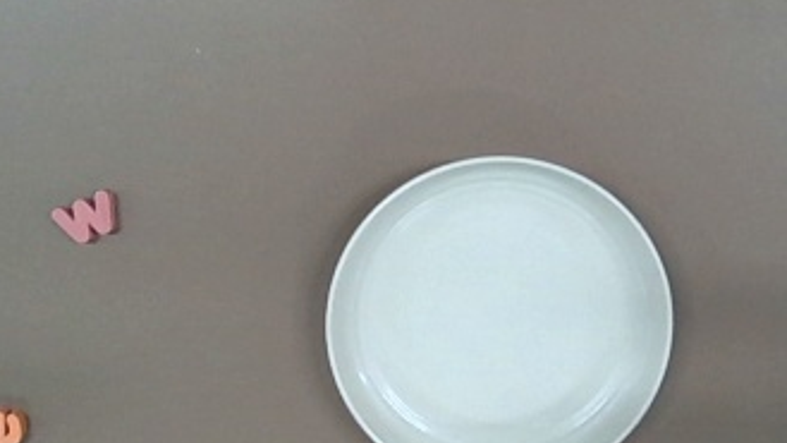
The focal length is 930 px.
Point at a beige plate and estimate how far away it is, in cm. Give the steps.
Position in the image: (498, 326)
Endpoints: (326, 324), (673, 324)
Apparent span = 673 - 326 = 347 px
Real span ≈ 20.0 cm
Distance from the camera = focal length × real span / apparent span = 930 × 20.0 / 347 = 53.6 cm
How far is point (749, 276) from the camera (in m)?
0.55
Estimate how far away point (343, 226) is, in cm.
54.3
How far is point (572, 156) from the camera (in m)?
0.54
